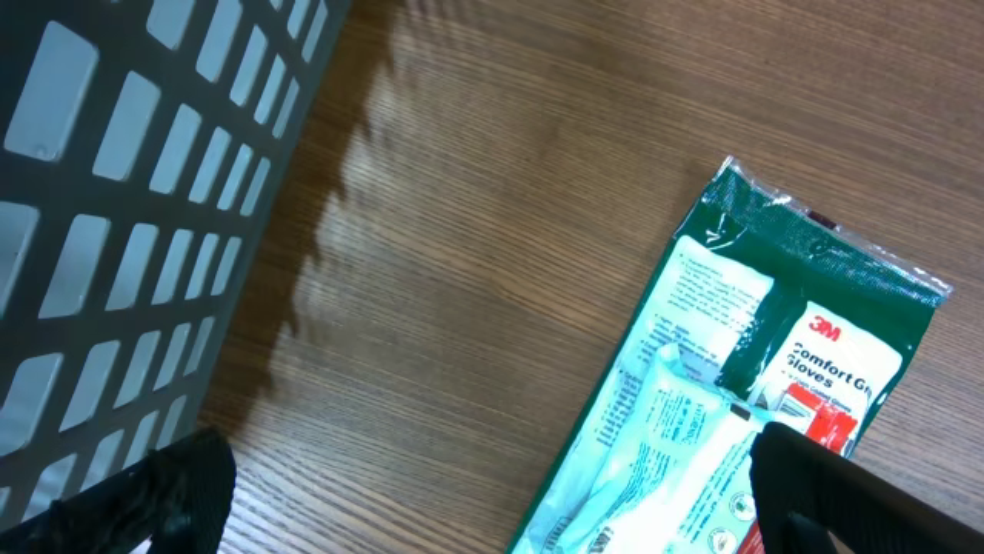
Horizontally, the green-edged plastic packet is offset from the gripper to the right.
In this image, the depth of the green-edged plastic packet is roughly 25.3 centimetres.
